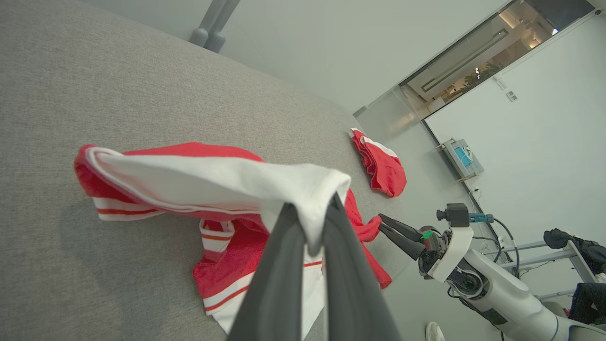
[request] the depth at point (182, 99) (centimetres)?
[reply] The depth is 28.2 cm.
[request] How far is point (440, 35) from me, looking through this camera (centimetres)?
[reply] Around 96.0 cm.
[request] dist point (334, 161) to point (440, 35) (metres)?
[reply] Estimated: 0.896 m.
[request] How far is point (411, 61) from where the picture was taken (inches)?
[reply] 42.1 in from the camera.
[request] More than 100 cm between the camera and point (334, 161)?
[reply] No
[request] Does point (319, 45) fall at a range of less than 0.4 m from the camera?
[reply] No
